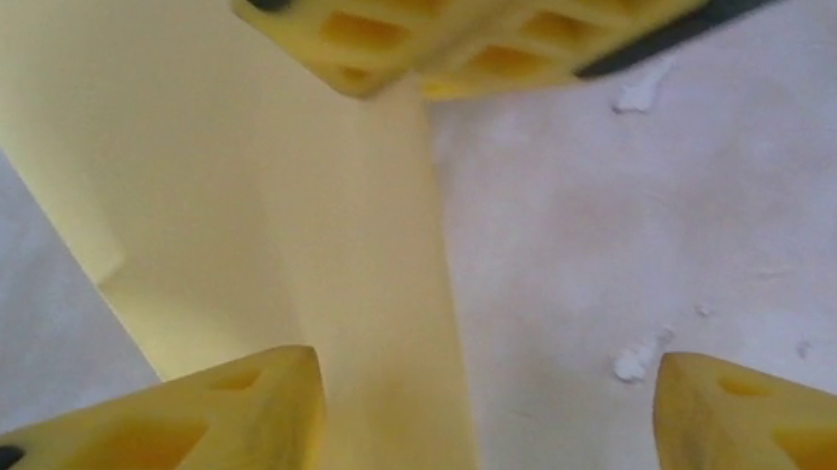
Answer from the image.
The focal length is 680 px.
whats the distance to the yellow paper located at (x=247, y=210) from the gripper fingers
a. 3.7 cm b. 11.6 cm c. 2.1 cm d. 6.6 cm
d. 6.6 cm
